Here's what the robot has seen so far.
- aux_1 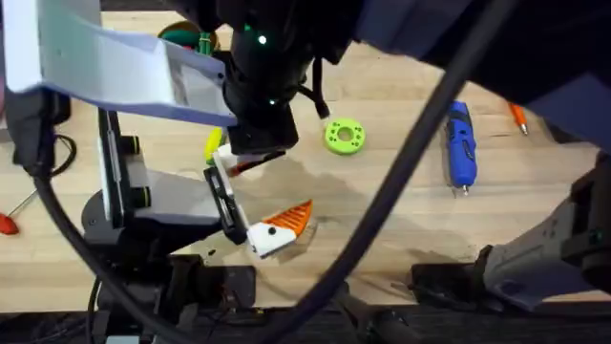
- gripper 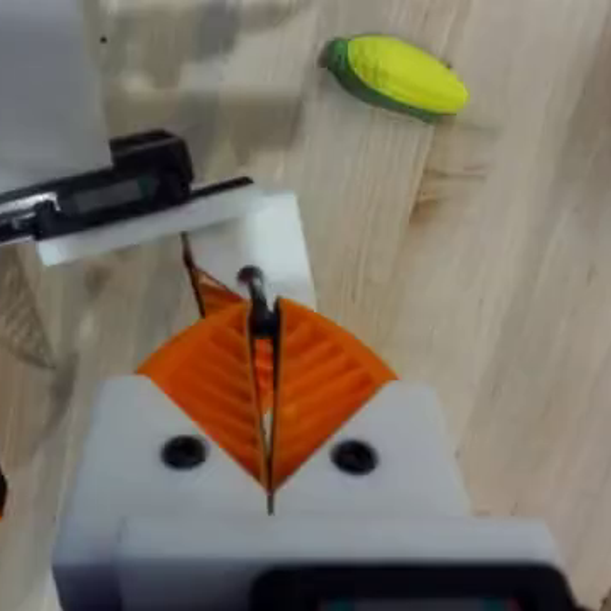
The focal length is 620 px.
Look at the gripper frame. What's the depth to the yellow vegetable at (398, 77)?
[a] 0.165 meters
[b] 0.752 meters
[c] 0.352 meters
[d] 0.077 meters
c
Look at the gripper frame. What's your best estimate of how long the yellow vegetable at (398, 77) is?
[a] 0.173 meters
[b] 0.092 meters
b
